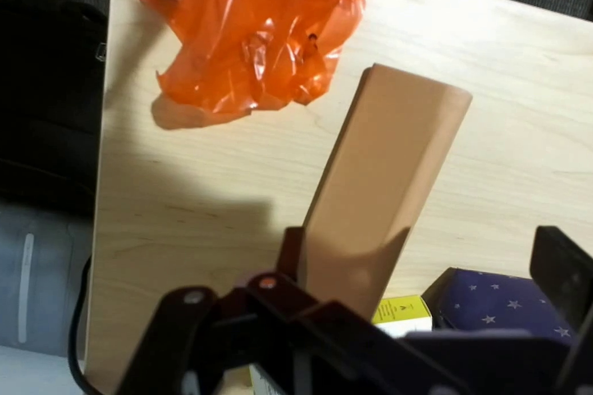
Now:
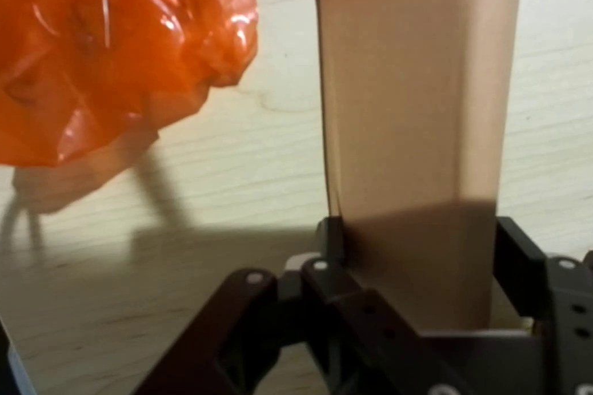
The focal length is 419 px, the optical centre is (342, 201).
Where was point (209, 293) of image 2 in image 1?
[235, 211]
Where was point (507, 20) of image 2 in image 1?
[446, 142]
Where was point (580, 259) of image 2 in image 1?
[443, 271]
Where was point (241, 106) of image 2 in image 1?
[303, 117]
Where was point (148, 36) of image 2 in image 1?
[279, 68]
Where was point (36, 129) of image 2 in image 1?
[213, 94]
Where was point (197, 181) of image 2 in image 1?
[259, 146]
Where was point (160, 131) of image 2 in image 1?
[253, 111]
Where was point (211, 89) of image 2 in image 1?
[292, 101]
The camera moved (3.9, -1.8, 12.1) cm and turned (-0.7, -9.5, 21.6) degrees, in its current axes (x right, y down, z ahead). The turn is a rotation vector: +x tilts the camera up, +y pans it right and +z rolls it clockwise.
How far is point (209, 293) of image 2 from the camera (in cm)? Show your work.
In image 1: (235, 211)
Lens distortion: small
Corrected for the turn = (235, 211) rotated by (0.7, 9.5, -21.6) degrees = (315, 231)
Shift in x = 315 - 209 = 106 px
Pixels from centre = 315 - 342 = -27 px
Depth = (focal length * move right - pixels from centre * move ahead) / shift = (419 * 3.9 - (-27) * 12.1) / 106 = (1634.1 - (-326.7)) / 106 = 1960.8 / 106 = 18.5 cm
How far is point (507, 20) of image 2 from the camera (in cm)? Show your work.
In image 1: (446, 142)
Lens distortion: small
Corrected for the turn = (446, 142) rotated by (0.7, 9.5, -21.6) degrees = (490, 84)
Shift in y = 84 - 20 = 64 px
Pixels from centre = 84 - 201 = -117 px
Depth = (focal length * move down - pixels from centre * move ahead) / shift = (419 * (-1.8) - (-117) * 12.1) / 64 = (-754.2 - (-1415.7)) / 64 = 661.5 / 64 = 10.3 cm
